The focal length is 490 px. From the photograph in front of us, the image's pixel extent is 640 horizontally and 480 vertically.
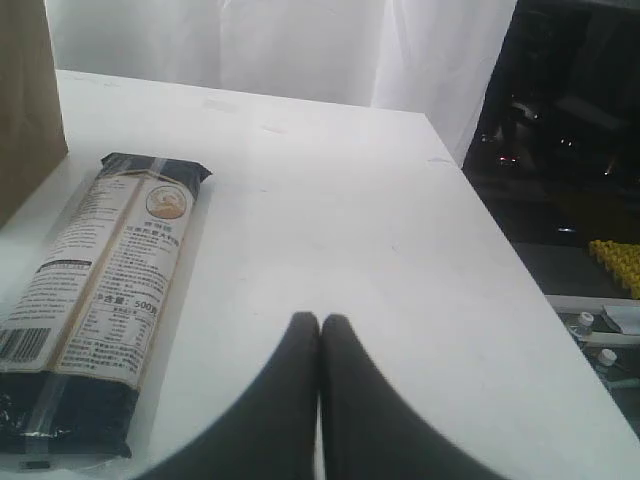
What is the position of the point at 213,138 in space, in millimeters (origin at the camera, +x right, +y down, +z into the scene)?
(-125, -95, 586)

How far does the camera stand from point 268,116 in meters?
0.664

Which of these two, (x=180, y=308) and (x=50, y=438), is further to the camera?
(x=180, y=308)

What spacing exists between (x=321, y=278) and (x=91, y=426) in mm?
201

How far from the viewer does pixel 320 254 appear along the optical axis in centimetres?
43.1

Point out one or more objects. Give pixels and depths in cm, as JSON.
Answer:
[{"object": "pasta packet", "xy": [105, 290], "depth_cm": 31.6}]

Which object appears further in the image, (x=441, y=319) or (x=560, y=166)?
(x=560, y=166)

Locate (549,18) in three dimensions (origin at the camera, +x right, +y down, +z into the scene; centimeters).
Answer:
(83.6, -72.5, 180.4)

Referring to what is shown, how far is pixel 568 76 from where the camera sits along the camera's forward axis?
1.908 meters

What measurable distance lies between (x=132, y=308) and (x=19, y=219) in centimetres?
16.9

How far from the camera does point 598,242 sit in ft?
5.813

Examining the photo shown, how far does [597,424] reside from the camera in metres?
0.324

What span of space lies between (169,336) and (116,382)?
0.061 meters

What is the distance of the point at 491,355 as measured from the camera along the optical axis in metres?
0.361

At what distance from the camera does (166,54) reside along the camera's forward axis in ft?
2.368

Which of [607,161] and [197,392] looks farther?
[607,161]

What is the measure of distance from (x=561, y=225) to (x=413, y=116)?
136.7cm

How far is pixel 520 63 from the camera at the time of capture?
189.5 centimetres
